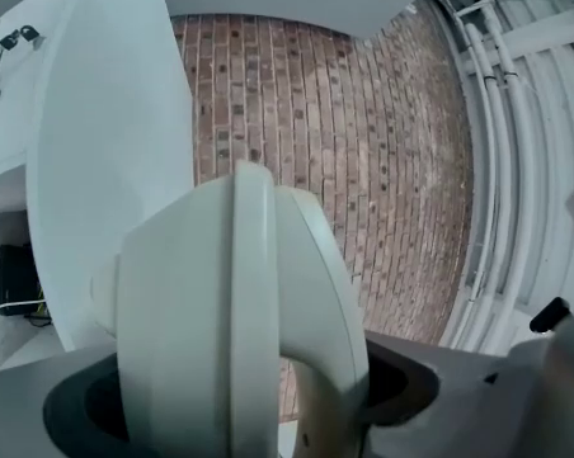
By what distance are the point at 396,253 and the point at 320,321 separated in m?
1.05

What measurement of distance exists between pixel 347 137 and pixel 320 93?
0.21m

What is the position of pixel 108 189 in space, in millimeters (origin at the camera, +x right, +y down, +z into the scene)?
(-177, -44, 141)

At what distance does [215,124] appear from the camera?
2.002 feet

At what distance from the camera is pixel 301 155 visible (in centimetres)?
72.5

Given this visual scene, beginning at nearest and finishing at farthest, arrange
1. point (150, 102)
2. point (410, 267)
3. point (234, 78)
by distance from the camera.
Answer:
point (150, 102), point (234, 78), point (410, 267)

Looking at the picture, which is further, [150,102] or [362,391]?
[150,102]

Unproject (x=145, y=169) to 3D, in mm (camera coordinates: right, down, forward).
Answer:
(-206, -94, 231)

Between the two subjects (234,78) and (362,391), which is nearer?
(362,391)

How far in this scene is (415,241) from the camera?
989mm

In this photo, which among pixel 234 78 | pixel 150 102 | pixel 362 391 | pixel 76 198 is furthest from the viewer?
pixel 234 78

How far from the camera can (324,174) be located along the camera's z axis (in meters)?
0.77

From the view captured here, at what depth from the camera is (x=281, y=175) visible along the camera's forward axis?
28.01 inches

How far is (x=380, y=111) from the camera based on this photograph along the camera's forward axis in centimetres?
81.3

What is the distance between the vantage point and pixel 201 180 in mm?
623

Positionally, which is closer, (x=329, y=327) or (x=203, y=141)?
(x=329, y=327)

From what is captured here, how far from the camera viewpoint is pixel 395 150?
0.86 metres

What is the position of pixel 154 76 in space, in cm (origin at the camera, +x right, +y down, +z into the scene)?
(-20.8, -26.7, 22.9)

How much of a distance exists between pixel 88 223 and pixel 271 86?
2.544 feet

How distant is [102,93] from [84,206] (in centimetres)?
11.7

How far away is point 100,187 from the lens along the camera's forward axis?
128mm

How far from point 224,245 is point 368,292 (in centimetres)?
102.2

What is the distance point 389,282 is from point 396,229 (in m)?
0.28
